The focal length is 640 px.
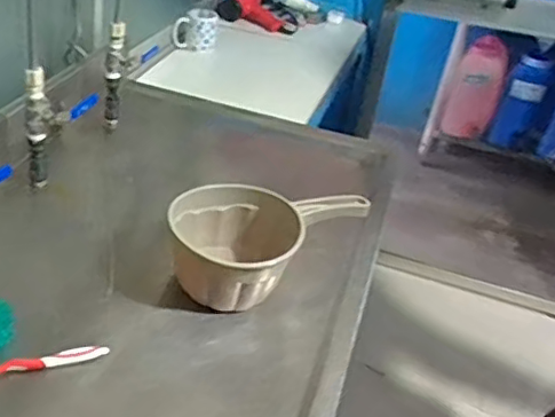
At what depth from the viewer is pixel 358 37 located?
195.7 cm

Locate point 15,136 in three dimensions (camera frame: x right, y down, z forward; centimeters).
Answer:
(-42.1, -11.4, 96.7)

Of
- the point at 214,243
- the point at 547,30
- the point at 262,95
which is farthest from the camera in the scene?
the point at 547,30

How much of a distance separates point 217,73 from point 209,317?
3.110 ft

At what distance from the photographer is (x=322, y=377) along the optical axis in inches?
31.26

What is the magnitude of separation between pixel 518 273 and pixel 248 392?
2.00 metres

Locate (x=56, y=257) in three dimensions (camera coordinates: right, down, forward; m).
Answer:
(-0.380, 0.085, 1.055)

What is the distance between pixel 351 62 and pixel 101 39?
95.0cm

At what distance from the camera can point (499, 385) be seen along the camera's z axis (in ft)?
6.62

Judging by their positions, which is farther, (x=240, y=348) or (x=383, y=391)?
(x=383, y=391)

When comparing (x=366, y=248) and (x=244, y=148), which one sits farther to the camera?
(x=244, y=148)

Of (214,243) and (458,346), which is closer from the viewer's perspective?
(214,243)

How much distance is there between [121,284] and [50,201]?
286 mm

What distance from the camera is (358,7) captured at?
1985 mm

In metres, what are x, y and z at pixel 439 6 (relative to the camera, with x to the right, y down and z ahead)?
(0.447, -0.569, 1.853)

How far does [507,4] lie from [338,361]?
1334 millimetres

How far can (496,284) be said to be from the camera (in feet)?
7.99

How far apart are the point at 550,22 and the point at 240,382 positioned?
4.758 ft

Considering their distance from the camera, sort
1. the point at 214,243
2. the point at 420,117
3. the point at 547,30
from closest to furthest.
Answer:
the point at 214,243
the point at 547,30
the point at 420,117

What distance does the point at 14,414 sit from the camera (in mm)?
653

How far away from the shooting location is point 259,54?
1.72 m

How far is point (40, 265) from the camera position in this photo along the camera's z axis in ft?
3.45

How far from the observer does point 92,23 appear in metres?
1.21
